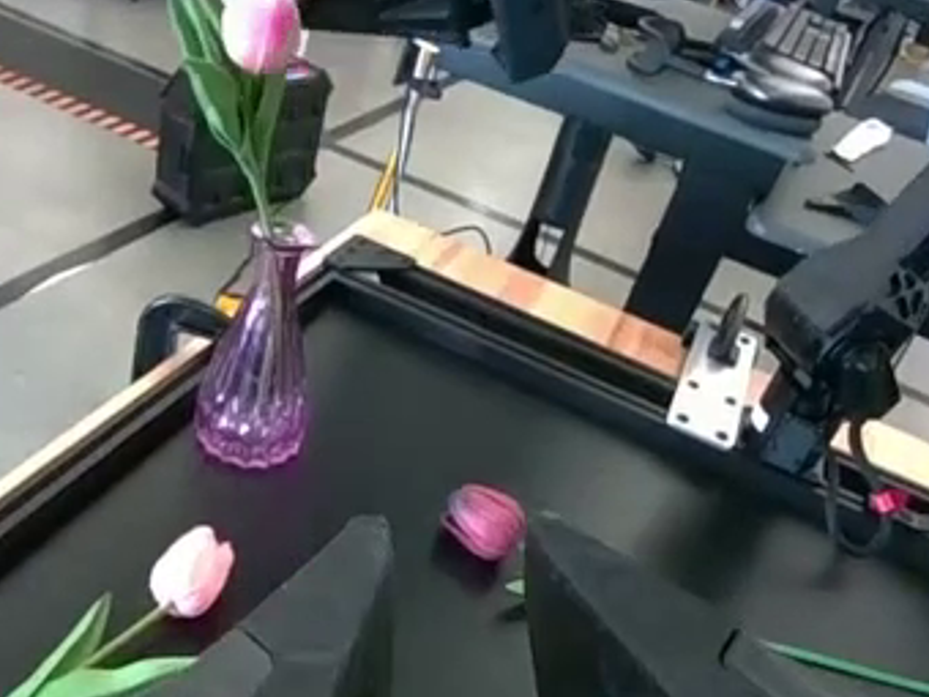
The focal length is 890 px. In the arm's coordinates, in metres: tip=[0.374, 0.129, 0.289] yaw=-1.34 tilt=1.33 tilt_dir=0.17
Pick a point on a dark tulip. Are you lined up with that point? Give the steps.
Dark tulip: pixel (487, 526)
Where the gripper would land if lowered vertically: below the image
Error right in the image ≈ 0.108 m
Error up in the image ≈ 0.297 m
Image right, in the arm's axes = (cos(yaw), sin(yaw)) = (cos(-1.34), sin(-1.34)) = (0.229, -0.973)
Image up, in the arm's axes = (-sin(yaw), cos(yaw)) = (0.973, 0.229)
Move = error right * image right + error up * image up = 0.108 * (0.229, -0.973) + 0.297 * (0.973, 0.229) = (0.314, -0.037) m
New position = tip + move = (0.374, 0.129) + (0.314, -0.037) = (0.688, 0.092) m
Length of the move = sqrt(0.314^2 + (-0.037)^2) = 0.316 m
Lined up (within 0.02 m)? 0.316 >= 0.02, so no
